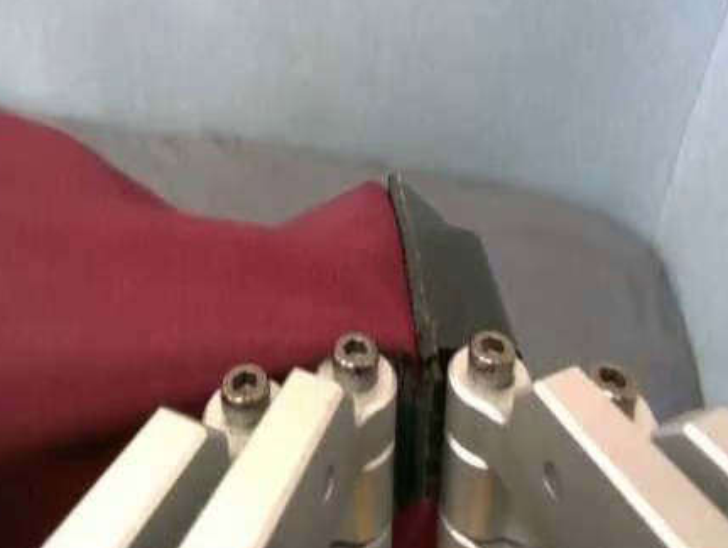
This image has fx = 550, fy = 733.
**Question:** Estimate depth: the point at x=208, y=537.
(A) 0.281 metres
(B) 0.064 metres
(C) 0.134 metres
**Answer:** B

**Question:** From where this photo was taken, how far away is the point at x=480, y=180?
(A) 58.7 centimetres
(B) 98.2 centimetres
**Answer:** A

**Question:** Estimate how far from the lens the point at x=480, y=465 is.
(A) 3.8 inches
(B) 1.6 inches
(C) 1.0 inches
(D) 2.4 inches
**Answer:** A

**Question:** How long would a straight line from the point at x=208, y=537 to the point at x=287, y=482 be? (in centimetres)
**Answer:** 1.1 centimetres

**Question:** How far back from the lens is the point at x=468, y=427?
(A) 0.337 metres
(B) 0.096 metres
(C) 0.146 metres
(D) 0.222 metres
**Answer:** B

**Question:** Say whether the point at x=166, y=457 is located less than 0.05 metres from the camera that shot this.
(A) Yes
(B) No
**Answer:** B

